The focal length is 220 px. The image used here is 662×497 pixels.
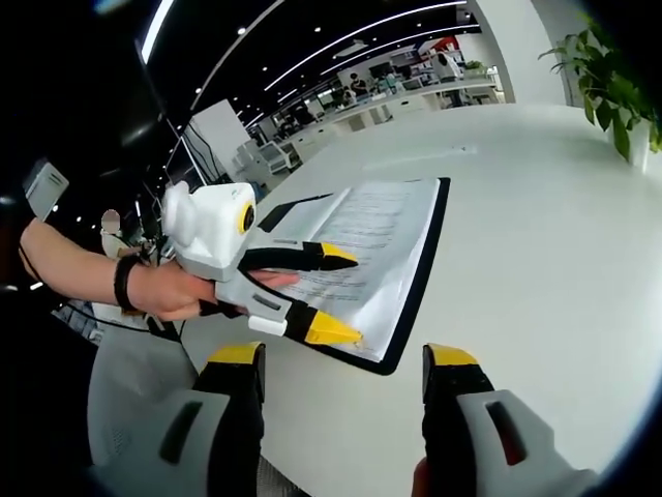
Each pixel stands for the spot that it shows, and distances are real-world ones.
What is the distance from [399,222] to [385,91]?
5.76 meters

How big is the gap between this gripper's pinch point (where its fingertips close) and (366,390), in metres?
0.06

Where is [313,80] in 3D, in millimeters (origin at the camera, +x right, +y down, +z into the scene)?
(-643, -4333, 4193)

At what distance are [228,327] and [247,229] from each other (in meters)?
0.22

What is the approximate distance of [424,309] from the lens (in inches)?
7.40

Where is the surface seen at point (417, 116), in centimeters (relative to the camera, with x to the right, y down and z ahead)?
(35.4, -62.2, 80.9)

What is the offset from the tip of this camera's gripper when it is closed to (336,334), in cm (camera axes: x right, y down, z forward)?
(-0.6, 0.7, 5.0)

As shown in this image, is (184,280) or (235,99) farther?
(235,99)

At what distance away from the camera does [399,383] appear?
0.15 m

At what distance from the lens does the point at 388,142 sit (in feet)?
2.10

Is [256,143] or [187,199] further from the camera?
[256,143]

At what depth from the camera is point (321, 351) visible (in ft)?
0.67

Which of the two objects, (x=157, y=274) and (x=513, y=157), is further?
(x=513, y=157)

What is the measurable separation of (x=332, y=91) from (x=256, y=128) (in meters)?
2.12

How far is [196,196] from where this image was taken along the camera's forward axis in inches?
5.61

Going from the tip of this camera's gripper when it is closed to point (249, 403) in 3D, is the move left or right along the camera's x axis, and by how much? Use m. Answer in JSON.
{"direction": "left", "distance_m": 0.039}

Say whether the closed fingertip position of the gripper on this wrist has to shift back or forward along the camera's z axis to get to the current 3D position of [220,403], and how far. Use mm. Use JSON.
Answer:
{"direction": "back", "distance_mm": 73}

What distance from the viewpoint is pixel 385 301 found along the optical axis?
0.20 m

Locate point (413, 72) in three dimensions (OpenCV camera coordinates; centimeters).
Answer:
(148.2, -362.8, 309.6)

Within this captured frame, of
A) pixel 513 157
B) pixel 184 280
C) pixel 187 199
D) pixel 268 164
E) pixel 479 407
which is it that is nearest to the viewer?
pixel 479 407

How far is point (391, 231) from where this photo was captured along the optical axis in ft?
0.93

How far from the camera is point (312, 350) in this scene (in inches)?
8.26

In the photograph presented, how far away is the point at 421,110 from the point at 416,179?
210.9 centimetres

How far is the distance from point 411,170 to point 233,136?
4.79 meters

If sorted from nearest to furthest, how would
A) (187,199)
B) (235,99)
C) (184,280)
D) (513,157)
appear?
(187,199), (184,280), (513,157), (235,99)

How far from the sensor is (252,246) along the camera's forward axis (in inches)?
8.30

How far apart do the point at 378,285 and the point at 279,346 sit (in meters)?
0.13
